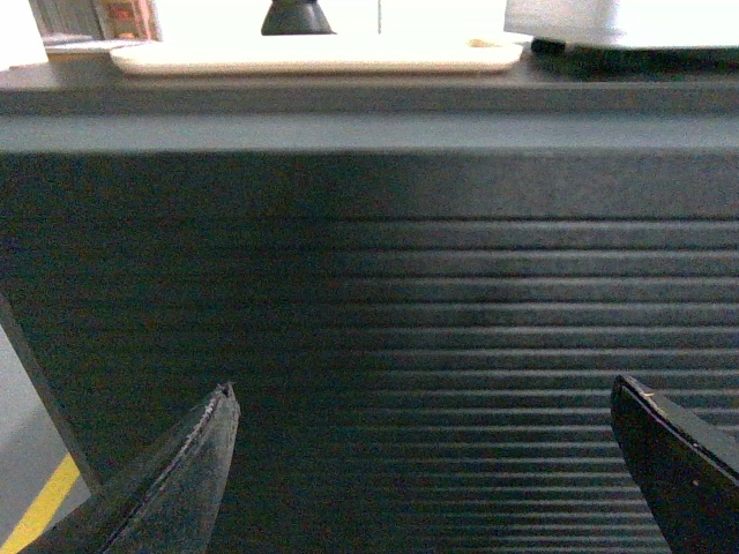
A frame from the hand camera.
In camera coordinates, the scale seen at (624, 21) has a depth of 29.7 centimetres.
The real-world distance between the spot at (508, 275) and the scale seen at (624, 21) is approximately 17.8 centimetres.
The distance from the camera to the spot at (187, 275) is 32.8 centimetres.
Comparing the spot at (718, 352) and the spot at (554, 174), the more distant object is the spot at (718, 352).
